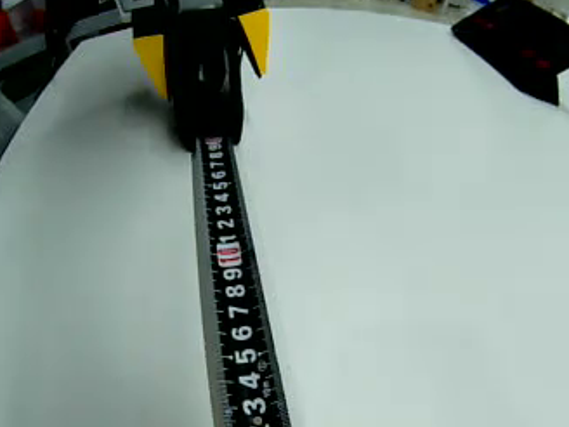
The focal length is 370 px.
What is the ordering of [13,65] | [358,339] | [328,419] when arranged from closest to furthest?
[328,419]
[358,339]
[13,65]

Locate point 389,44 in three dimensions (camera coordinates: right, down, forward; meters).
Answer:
(0.120, -0.202, 0.386)

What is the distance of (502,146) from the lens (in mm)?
258

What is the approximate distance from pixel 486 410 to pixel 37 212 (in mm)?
268

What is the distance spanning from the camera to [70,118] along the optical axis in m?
0.272

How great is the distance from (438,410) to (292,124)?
198 millimetres

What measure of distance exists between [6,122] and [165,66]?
0.699 feet

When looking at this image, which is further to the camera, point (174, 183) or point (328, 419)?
point (174, 183)

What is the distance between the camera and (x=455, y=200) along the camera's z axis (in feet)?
0.682

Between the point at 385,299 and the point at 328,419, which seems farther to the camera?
the point at 385,299

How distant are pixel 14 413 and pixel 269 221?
0.516ft

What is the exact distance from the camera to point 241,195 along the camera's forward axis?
0.197 meters

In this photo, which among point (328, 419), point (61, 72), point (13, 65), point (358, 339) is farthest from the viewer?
point (13, 65)

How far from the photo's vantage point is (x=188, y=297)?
0.516ft

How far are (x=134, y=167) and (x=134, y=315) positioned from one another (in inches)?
4.20

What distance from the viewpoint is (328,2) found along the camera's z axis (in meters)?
3.056

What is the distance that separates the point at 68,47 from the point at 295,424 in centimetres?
120.3

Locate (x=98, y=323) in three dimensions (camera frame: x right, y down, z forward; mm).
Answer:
(-85, 47, 146)

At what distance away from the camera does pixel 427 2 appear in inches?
133.77

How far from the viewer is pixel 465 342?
0.145m

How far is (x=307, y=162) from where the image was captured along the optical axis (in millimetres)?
223

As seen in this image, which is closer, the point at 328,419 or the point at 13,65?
the point at 328,419

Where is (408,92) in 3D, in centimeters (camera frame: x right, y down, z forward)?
(10.7, -10.9, 29.8)
